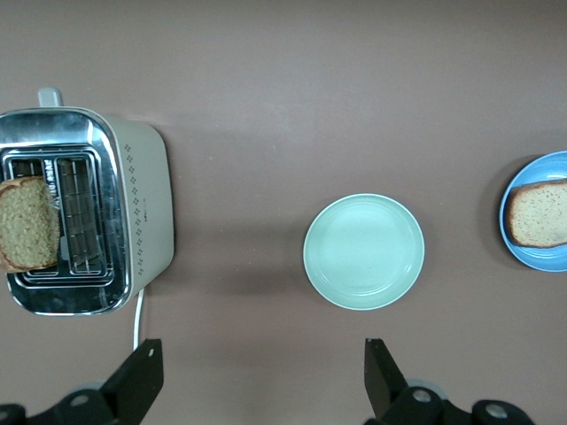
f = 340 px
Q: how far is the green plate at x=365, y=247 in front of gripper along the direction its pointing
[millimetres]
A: 415 millimetres
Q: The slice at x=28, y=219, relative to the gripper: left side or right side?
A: left
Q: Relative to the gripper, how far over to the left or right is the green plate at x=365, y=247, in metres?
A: right 0.143 metres
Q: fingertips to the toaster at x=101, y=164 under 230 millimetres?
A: no
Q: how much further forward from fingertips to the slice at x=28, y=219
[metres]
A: 0.230 metres
